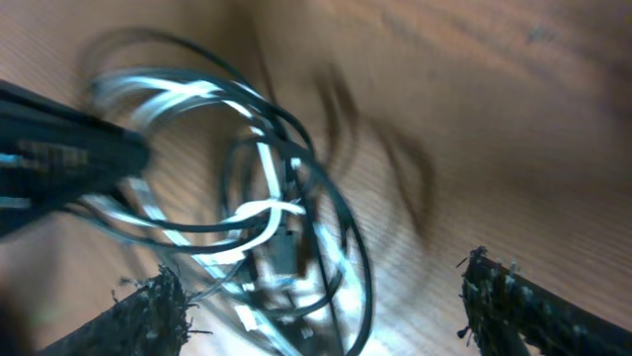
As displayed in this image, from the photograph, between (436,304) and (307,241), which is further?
(307,241)

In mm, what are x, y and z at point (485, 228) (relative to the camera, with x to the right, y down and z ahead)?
(98, 30, 181)

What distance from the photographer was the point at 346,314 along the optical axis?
202 mm

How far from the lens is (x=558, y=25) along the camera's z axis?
0.181 m

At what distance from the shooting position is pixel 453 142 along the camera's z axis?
19.2 cm

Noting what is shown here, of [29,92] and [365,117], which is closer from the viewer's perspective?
[29,92]

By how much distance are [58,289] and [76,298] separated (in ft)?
0.083

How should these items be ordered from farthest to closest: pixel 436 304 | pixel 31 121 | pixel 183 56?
1. pixel 183 56
2. pixel 436 304
3. pixel 31 121

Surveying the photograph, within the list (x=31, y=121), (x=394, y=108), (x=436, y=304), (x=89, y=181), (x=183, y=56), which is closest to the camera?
(x=31, y=121)

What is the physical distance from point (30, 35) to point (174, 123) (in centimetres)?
24.2

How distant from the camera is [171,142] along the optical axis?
0.873ft

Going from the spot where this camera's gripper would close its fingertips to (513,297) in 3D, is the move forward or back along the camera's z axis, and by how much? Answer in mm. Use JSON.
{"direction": "back", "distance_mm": 23}

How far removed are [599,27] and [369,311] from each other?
20.7cm

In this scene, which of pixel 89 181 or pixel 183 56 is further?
pixel 183 56

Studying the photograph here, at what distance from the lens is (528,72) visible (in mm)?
183

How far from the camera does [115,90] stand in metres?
0.296

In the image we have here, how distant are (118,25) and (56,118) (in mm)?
206

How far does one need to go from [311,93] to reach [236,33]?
88 mm

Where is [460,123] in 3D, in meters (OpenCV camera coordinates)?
(0.089, -0.032, 0.192)

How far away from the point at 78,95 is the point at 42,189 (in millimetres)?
212

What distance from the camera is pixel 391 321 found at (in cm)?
19.2

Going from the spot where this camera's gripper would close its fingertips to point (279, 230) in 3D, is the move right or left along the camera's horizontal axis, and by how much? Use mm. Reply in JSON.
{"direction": "left", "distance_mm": 22}

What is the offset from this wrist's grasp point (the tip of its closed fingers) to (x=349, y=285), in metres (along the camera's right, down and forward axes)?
(0.023, 0.034, 0.108)

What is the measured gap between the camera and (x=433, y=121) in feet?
0.650

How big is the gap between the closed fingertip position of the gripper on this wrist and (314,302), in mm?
124

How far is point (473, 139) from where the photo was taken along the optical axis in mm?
189

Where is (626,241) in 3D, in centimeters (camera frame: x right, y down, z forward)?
(15.7, 3.3, 16.0)
